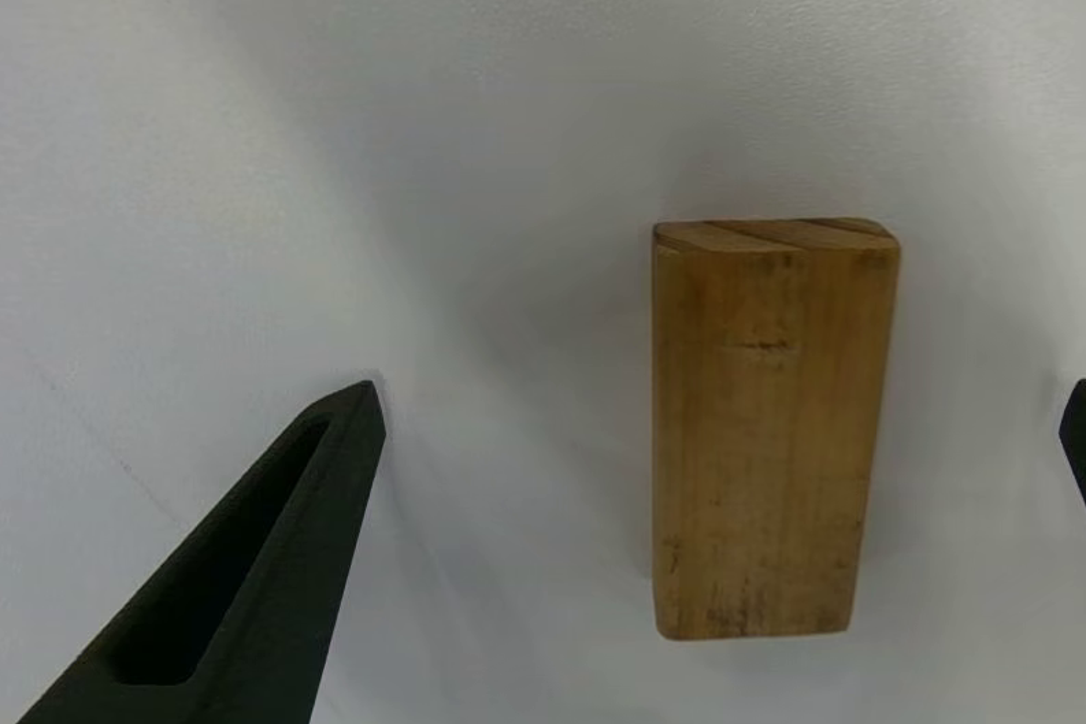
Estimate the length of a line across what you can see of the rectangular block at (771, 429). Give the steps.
Real size ≈ 3.4 cm
Edges: (652, 429), (877, 429)
Size in the image = 877 − 652 = 225 px
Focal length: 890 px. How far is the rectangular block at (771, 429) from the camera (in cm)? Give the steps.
Depth = focal length × real size / size in the image = 890 × 3.4 / 225 = 13.4 cm
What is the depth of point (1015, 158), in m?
0.15
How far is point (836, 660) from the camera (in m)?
0.19
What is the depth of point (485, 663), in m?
0.18
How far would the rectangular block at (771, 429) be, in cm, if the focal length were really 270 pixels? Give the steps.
Depth = focal length × real size / size in the image = 270 × 3.4 / 225 = 4.1 cm
